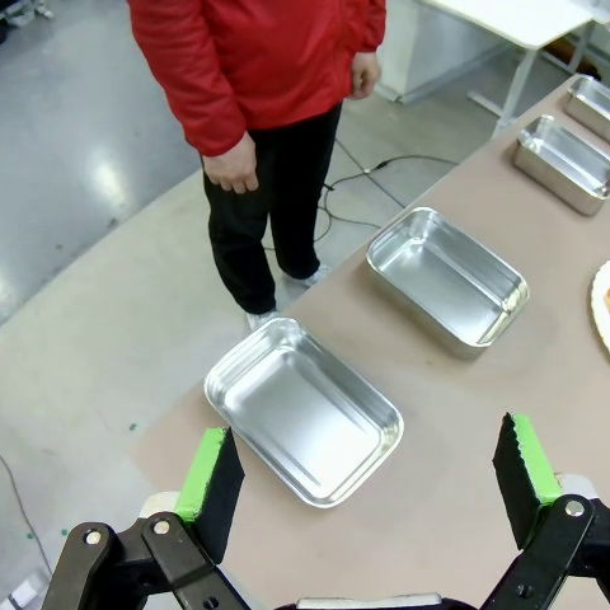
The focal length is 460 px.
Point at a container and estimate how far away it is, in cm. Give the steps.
Pixel: (444, 278)
Edge pixels: (389, 227), (504, 329)
Apparent size = √((504 - 389)² + (329 - 227)²) = 154 px
Real size ≈ 19.0 cm
Distance from the camera = focal length × real size / apparent size = 460 × 19.0 / 154 = 56.8 cm
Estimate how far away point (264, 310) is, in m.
1.482
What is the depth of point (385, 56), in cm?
197.1
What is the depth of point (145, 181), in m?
1.836
